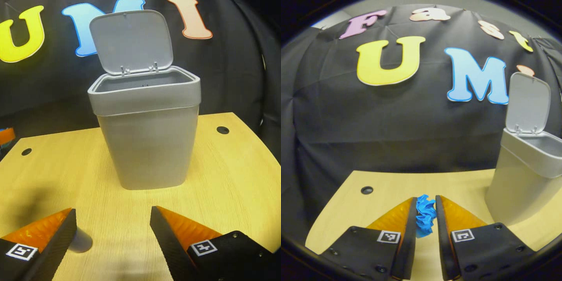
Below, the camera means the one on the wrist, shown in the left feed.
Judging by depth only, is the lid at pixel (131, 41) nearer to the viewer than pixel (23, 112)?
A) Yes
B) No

A

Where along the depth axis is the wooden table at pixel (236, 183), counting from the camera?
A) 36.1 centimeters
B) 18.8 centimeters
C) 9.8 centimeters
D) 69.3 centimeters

A

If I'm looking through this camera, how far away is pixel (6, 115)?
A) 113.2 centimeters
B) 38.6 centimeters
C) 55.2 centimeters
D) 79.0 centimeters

C

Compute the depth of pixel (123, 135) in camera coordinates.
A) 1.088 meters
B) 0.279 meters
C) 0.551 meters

B

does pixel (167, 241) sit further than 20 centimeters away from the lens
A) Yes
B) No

B

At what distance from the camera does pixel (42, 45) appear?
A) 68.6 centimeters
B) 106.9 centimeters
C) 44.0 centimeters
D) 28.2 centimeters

C

